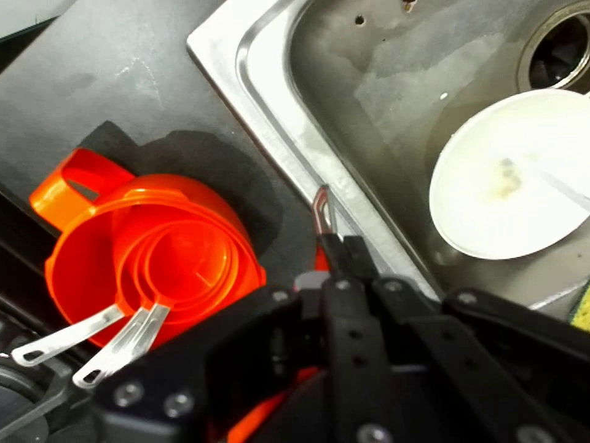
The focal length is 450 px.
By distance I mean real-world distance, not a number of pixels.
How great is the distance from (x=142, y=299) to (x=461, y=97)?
1.218 ft

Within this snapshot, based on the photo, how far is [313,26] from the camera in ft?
1.385

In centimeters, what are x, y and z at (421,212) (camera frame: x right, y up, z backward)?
(14.5, 1.0, -53.3)

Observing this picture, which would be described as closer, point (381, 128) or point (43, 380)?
point (43, 380)

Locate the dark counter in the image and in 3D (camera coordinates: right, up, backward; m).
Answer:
(115, 74), at (-0.124, 0.101, -0.302)

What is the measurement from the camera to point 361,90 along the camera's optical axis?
1.505ft

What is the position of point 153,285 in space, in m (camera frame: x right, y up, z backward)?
(-0.100, -0.046, -0.313)

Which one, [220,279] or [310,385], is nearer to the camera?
[310,385]

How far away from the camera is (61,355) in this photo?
32.2cm

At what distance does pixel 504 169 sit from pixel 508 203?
0.039 metres

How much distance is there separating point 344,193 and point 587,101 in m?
0.236

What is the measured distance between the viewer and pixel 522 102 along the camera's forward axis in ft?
1.370

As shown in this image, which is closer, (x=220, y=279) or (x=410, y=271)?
(x=220, y=279)

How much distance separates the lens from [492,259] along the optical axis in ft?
1.608

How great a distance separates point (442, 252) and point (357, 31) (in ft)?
0.882

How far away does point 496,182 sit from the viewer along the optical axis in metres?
0.483

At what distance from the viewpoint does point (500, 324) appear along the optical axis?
4.50 inches

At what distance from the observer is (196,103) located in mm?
318
